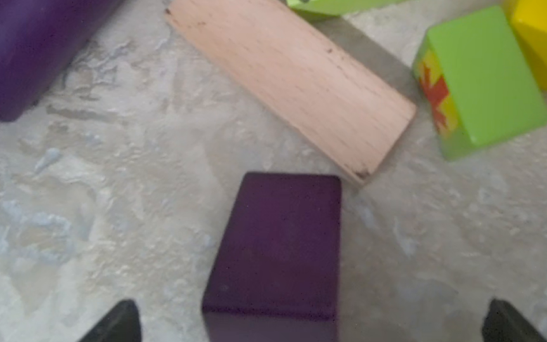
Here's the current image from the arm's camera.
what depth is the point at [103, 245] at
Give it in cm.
13.7 cm
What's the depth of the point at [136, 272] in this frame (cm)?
13.4 cm
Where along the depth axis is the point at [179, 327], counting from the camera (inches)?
5.1 in
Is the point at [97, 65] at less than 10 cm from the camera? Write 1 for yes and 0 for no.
0
